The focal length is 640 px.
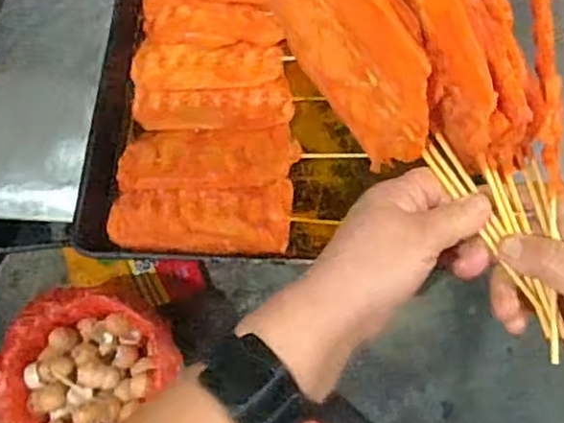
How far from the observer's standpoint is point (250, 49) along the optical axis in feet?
2.34

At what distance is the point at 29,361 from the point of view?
112.8cm

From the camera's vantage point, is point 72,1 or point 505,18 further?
point 72,1

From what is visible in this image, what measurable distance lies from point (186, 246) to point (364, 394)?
80.4 centimetres

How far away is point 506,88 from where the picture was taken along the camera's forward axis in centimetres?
35.1

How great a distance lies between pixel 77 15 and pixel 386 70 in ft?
1.70

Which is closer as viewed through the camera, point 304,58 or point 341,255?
point 341,255

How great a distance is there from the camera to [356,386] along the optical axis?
131.1 cm

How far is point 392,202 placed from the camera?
0.35 m

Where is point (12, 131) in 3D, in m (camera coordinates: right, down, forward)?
(-0.301, -0.091, 0.732)

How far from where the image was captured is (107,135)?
0.67 metres

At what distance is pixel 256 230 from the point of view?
649mm

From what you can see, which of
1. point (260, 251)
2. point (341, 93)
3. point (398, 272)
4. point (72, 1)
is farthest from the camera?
point (72, 1)

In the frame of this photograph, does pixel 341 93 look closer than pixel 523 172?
No

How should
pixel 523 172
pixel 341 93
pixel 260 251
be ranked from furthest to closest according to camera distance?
pixel 260 251
pixel 341 93
pixel 523 172

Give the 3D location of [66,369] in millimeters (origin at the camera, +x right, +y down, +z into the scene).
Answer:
(-375, 275, 1158)

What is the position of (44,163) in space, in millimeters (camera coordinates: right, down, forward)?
(-261, -54, 719)

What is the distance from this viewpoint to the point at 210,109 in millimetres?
691

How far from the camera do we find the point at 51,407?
1123 millimetres

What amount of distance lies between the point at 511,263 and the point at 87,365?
3.035 feet

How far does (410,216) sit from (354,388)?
103.1 cm

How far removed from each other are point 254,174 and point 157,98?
0.14 meters

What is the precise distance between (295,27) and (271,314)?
0.690ft
